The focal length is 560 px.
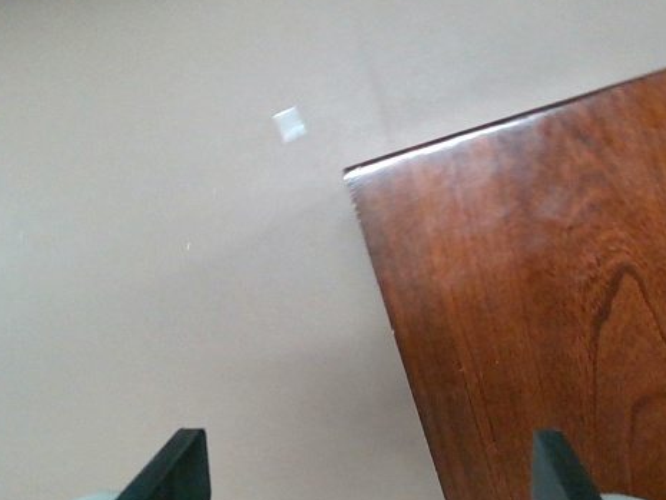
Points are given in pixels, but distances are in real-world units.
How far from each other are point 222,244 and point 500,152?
0.339 metres

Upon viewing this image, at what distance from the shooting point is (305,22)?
1.860 feet

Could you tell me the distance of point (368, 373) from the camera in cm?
59.2

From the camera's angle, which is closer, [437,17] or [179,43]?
[437,17]

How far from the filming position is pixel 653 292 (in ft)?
1.130

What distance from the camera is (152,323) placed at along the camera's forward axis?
2.028 ft

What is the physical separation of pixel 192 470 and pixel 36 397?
590mm

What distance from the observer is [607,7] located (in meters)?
0.527

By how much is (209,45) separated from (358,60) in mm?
154

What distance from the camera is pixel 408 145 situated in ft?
1.854

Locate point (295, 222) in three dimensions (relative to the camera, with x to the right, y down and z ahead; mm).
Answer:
(-38, -28, 588)

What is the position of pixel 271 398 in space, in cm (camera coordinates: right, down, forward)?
(-6.6, 16.3, 60.8)

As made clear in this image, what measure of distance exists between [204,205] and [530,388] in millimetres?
384

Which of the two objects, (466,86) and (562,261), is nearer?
(562,261)

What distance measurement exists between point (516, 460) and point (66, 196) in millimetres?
521

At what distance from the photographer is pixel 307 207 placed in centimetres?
58.4

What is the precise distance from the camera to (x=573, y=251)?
34.9cm

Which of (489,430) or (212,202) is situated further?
(212,202)

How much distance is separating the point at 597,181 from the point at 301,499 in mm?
468

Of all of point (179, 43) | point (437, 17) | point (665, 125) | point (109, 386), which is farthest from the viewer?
point (109, 386)

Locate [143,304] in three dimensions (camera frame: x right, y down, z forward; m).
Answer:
(-0.204, 0.059, 0.618)

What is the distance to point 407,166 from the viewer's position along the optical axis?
0.359 m

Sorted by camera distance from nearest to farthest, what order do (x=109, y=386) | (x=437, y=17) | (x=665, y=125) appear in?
(x=665, y=125), (x=437, y=17), (x=109, y=386)
